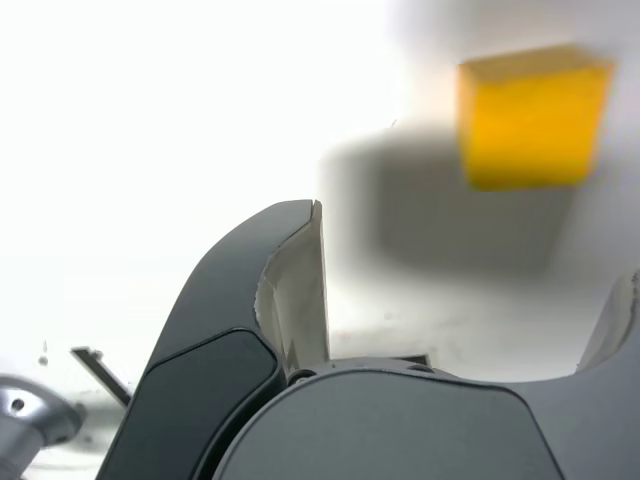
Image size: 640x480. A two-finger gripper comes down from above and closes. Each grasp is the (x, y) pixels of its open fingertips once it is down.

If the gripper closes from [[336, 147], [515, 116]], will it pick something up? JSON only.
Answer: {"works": false, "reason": "finger_hits_object"}

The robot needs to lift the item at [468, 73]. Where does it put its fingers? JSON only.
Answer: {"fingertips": [[399, 109], [636, 116]]}

